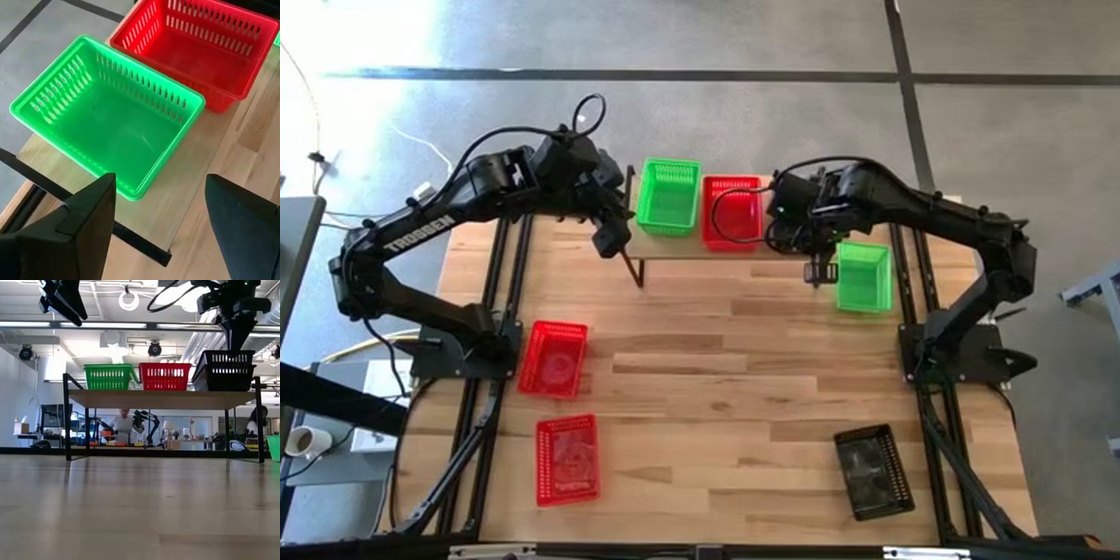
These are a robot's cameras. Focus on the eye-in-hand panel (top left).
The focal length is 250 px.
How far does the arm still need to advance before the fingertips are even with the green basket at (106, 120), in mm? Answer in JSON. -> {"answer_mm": 188}
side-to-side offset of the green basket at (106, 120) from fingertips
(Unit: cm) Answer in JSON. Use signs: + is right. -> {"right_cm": -5.3}
